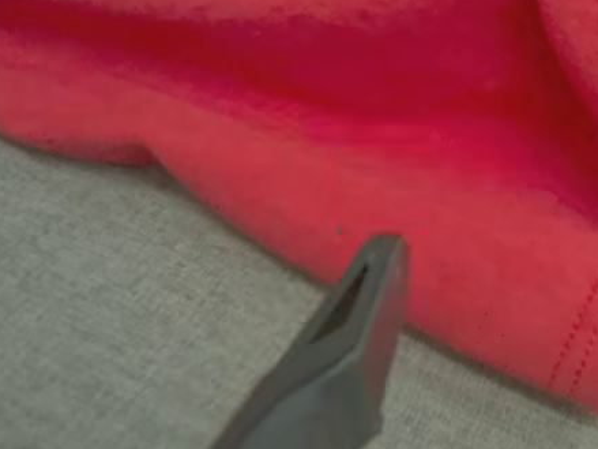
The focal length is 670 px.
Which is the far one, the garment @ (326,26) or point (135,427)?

garment @ (326,26)

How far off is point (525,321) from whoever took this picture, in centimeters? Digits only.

14.4

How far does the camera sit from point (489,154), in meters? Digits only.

0.181

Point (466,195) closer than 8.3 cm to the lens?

No.

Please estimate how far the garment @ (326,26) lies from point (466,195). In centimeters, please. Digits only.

5.6

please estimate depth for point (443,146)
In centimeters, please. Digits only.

18.4

